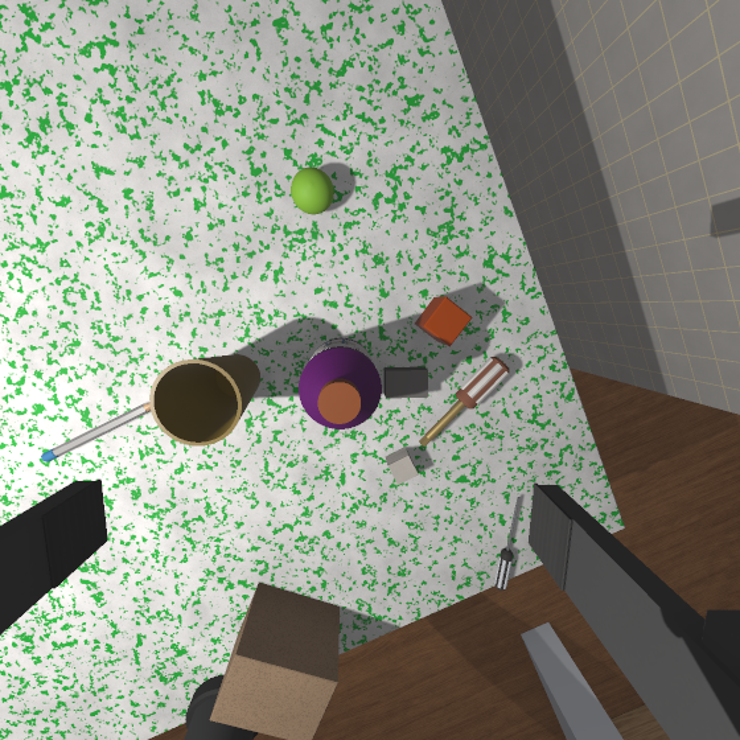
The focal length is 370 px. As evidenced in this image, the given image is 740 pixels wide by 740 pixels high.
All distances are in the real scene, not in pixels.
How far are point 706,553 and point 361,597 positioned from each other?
1.594m

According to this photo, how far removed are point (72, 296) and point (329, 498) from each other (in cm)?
33.6

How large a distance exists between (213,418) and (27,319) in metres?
0.223

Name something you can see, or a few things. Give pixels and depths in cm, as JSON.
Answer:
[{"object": "screwdriver", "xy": [471, 394], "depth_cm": 38.1}, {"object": "block", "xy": [443, 320], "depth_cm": 34.1}, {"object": "ball", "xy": [312, 190], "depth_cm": 32.6}, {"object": "bottle", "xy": [340, 391], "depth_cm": 25.5}, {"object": "cup", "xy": [204, 397], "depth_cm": 35.2}, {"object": "pencil", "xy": [95, 432], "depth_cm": 38.0}]

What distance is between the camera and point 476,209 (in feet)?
1.231

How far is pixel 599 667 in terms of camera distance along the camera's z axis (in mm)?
1412

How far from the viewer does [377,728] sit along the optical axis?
1.395m

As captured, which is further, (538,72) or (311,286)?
(538,72)

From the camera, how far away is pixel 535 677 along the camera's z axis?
1.401 metres

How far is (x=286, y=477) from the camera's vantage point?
41.1cm

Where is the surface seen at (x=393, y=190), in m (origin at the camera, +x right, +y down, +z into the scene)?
(0.023, -0.178, 0.367)

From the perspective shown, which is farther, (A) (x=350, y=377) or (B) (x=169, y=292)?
(B) (x=169, y=292)

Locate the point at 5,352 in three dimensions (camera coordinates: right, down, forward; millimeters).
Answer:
(-366, -18, 370)

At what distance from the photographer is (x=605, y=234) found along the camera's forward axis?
66.2 centimetres

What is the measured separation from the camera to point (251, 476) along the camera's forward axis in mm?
408

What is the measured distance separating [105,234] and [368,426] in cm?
32.4

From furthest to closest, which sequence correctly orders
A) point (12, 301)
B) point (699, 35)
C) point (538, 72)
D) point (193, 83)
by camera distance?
point (538, 72) → point (699, 35) → point (12, 301) → point (193, 83)

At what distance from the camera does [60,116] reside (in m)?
0.338
